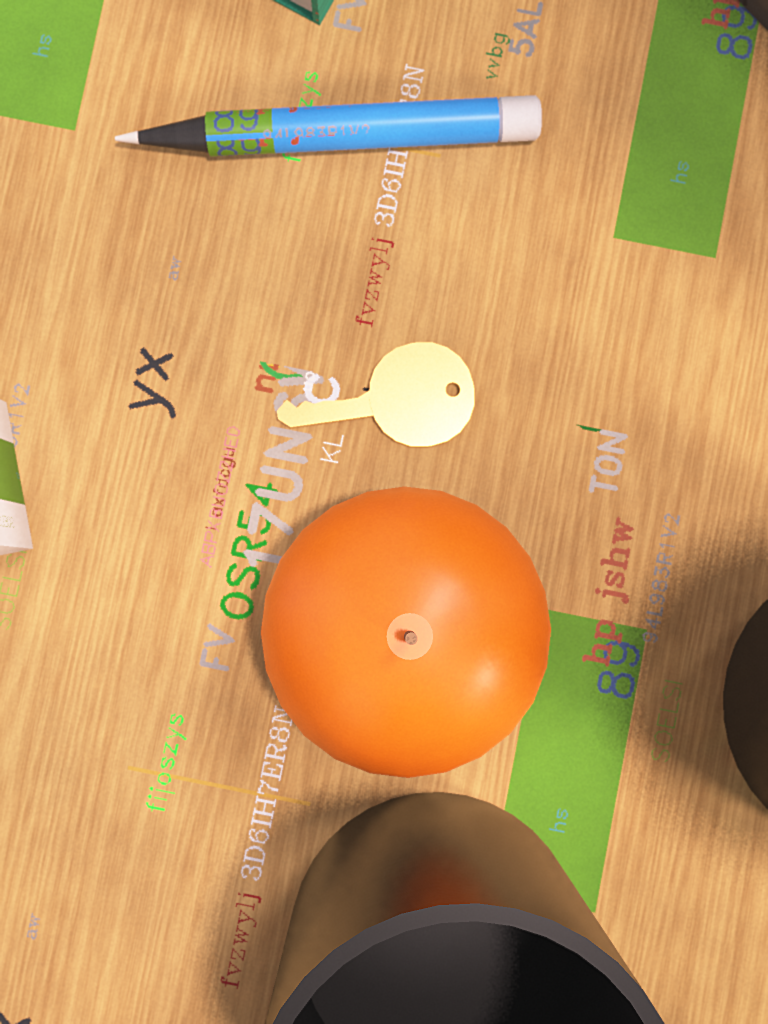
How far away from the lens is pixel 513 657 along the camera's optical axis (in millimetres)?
245

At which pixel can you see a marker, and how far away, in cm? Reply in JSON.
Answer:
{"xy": [350, 126], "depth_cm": 29.7}

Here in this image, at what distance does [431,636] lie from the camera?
0.238 m

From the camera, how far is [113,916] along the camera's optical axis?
294mm

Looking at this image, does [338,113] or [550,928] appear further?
[338,113]

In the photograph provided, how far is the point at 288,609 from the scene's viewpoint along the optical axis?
249 mm

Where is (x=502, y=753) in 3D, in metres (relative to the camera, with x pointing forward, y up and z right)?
(0.298, -0.063, 0.031)

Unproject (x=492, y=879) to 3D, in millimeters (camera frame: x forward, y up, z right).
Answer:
(211, -68, 20)

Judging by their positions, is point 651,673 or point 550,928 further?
point 651,673

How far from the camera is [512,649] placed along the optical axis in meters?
0.244

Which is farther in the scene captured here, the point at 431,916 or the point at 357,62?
the point at 357,62

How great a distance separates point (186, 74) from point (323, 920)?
221 mm

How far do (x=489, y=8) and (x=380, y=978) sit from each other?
0.849 ft

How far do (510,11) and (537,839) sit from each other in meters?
0.220

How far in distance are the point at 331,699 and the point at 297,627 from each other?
0.056ft

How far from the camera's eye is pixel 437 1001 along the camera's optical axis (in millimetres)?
290

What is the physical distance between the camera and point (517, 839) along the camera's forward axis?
0.853 feet

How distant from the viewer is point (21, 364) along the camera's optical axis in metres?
0.303
